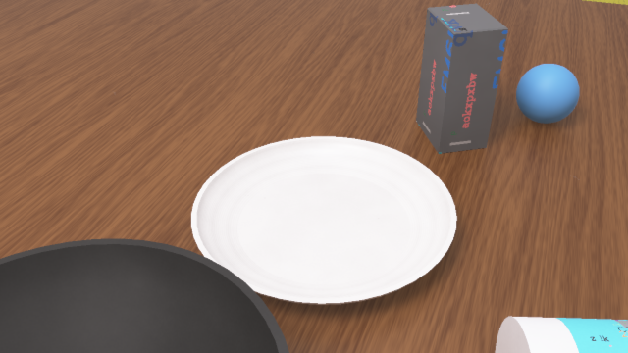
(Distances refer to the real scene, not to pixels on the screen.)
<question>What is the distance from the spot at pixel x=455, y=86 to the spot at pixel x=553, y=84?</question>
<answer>~7.6 centimetres.</answer>
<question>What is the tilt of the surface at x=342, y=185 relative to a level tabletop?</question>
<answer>~0°.</answer>
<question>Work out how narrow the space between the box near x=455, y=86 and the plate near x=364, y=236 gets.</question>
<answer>~3.2 centimetres.</answer>
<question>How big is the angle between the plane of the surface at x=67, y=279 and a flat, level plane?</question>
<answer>~61°.</answer>
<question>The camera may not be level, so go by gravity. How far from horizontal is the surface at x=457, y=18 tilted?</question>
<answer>~0°.</answer>
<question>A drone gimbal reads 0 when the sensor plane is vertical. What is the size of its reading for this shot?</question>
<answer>~35°.</answer>
